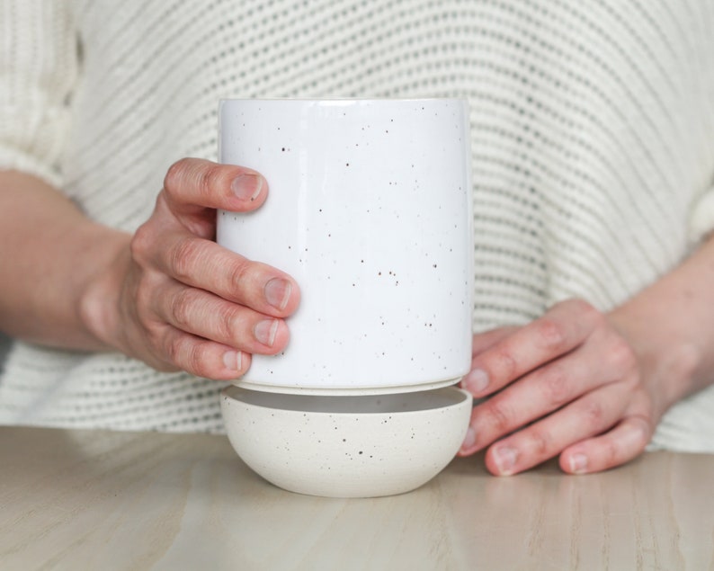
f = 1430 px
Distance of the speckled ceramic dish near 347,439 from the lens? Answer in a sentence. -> The depth is 0.636 meters.
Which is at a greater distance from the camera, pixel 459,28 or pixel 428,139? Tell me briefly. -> pixel 459,28
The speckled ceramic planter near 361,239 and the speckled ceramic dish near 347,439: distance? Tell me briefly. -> approx 0.091 meters
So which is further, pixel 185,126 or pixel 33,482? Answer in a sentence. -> Pixel 185,126 is deeper.
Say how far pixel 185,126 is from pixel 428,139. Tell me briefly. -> Straight line: 0.293 meters.
